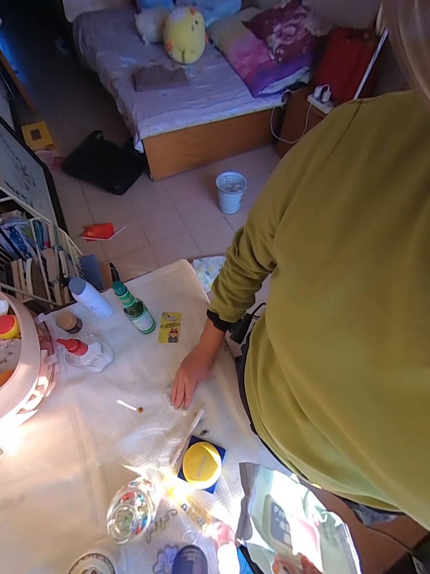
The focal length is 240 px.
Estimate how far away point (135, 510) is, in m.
0.417
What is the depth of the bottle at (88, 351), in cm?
54.9
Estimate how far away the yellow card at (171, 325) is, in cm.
65.7
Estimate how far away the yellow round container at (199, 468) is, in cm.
51.2
